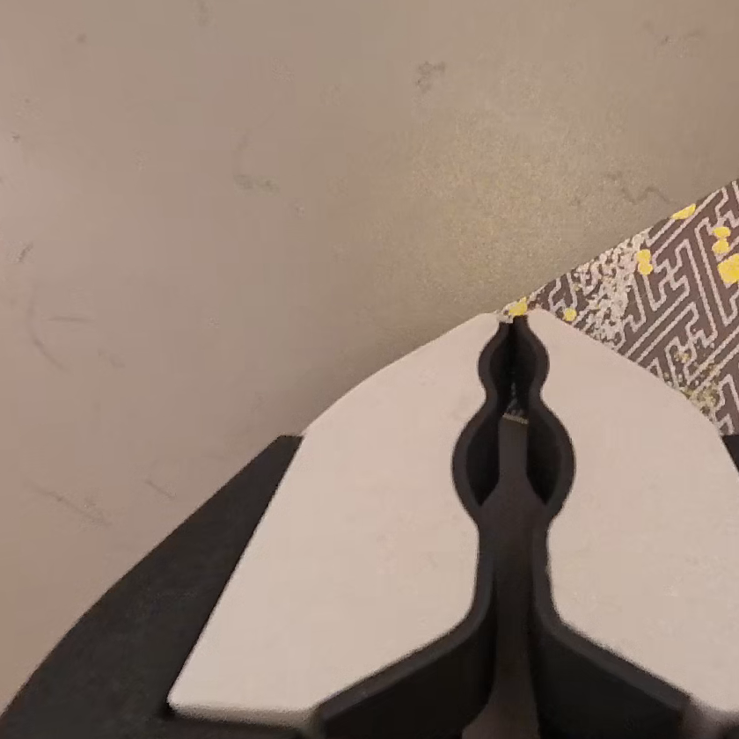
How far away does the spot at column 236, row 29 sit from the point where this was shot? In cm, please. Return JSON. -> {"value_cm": 17.5}
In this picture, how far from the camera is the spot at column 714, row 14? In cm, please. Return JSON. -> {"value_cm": 14.0}
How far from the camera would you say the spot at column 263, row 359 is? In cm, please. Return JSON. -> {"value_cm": 15.9}
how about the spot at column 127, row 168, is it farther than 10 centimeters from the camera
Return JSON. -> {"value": true}
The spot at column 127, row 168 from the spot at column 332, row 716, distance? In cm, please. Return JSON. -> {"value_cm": 14.4}
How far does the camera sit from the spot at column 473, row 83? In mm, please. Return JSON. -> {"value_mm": 154}
